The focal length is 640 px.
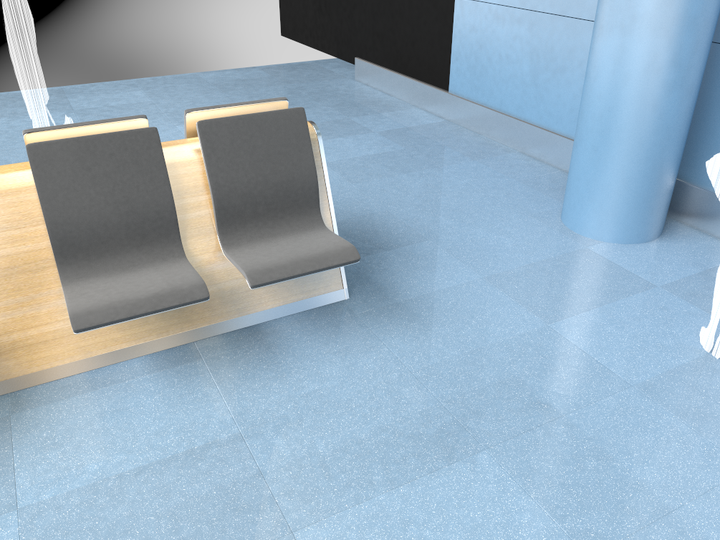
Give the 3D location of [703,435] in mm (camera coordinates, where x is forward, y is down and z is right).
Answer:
(2311, 601, 1249)

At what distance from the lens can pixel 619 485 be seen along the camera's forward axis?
6.92 ft

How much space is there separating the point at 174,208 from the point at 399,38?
496cm

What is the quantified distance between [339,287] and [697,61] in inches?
83.5

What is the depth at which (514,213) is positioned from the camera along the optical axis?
13.2 ft

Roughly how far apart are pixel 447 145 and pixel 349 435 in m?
3.40

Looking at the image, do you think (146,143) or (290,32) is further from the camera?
(290,32)

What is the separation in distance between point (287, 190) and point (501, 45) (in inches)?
116

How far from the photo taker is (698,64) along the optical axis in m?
3.21

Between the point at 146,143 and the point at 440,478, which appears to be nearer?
the point at 440,478

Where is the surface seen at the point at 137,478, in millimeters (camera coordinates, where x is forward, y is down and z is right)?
(2131, 698, -745)

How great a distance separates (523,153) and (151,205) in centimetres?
330

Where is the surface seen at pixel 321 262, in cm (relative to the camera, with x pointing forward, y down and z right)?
(263, -3, -16)

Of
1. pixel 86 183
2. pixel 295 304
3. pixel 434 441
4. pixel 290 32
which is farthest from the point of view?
pixel 290 32

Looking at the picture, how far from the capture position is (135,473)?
2151 millimetres

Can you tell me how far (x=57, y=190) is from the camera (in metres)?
2.45

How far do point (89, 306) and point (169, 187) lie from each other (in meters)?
0.61

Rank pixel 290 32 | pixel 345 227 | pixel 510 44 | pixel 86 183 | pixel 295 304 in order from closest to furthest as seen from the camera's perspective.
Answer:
pixel 86 183 → pixel 295 304 → pixel 345 227 → pixel 510 44 → pixel 290 32

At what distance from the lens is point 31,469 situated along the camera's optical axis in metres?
2.16

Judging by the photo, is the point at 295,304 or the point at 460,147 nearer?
the point at 295,304

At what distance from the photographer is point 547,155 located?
4791 millimetres

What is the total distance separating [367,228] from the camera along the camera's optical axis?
3.83 metres

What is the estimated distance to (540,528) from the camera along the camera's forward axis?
1.96 meters
